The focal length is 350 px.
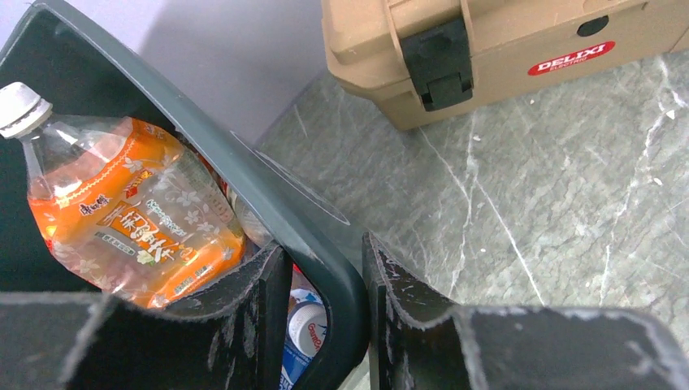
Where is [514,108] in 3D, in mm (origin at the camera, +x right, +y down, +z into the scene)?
(212, -110, 433)

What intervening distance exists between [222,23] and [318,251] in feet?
1.296

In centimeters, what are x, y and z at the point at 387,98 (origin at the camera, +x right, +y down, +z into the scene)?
(4.2, -9.3, 33.1)

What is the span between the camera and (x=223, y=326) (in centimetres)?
6.4

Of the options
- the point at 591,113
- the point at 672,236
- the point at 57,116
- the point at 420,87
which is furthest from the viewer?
the point at 591,113

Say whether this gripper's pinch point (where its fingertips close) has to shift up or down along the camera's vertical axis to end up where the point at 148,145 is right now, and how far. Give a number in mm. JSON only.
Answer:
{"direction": "up", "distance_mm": 53}

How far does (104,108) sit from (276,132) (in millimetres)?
290

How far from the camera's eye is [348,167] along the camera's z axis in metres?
0.506

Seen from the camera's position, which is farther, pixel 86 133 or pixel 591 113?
pixel 591 113

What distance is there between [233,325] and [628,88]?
49.1 cm

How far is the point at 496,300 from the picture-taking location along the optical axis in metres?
0.398

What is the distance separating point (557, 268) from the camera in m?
0.381

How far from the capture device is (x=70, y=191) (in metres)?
0.224

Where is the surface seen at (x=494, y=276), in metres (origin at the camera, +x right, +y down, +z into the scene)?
(0.174, 0.092, 0.404)

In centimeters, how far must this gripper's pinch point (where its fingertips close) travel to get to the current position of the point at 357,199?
34.3

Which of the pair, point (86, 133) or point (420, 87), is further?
point (420, 87)

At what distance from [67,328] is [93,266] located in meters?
0.274

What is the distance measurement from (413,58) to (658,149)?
0.969 ft

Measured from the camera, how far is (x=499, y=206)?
41.7 cm

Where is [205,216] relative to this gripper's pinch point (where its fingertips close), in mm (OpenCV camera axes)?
(-103, -2, 129)

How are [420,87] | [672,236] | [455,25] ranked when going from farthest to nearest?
[672,236] → [420,87] → [455,25]

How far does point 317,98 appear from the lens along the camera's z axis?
1.810 ft

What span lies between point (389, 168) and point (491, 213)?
142 mm

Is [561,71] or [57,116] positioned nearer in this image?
[57,116]

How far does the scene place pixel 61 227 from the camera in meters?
0.228

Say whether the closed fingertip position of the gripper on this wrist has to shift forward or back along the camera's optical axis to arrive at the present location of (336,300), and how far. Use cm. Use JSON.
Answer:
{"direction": "back", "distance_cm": 3.7}

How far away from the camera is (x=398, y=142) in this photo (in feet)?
1.585
